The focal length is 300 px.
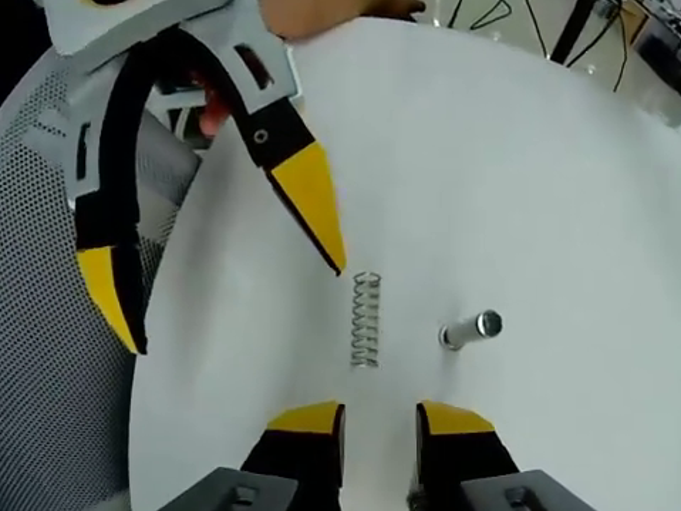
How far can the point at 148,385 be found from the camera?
0.164 meters

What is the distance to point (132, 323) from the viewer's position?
0.332 feet

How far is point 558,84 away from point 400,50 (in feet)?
0.642

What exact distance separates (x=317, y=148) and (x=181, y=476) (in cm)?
21.0

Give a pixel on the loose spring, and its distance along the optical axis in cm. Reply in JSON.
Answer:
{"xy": [361, 319], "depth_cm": 16.8}

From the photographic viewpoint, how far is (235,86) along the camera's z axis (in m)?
0.098

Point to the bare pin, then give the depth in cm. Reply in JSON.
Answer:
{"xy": [472, 329], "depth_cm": 11.4}

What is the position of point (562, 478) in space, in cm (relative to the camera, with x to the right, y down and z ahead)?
(14.2, 14.5, 11.4)

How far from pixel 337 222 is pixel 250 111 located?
5.4 centimetres

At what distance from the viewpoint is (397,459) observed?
137 mm

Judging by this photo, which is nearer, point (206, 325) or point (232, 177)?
point (206, 325)

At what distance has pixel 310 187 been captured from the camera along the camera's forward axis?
0.346ft

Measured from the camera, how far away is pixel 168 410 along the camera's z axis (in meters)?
0.156

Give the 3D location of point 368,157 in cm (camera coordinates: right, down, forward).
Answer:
(2.0, -7.2, 21.2)

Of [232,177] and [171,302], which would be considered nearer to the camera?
[171,302]

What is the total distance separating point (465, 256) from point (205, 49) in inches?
7.14

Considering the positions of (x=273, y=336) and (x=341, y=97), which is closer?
(x=273, y=336)

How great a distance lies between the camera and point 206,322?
0.177m

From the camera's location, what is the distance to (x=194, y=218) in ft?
0.679
